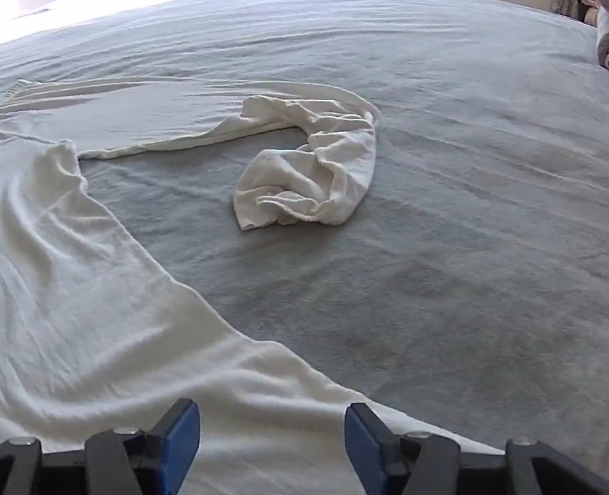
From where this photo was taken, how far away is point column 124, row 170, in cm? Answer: approx. 35.2 cm
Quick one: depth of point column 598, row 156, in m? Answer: approx. 0.405 m
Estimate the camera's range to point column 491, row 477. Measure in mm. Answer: approx. 79 mm
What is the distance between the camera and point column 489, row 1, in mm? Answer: approx. 1208 mm
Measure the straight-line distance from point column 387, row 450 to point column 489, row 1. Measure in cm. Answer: approx. 145.7 cm
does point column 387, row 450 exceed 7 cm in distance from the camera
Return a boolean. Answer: true
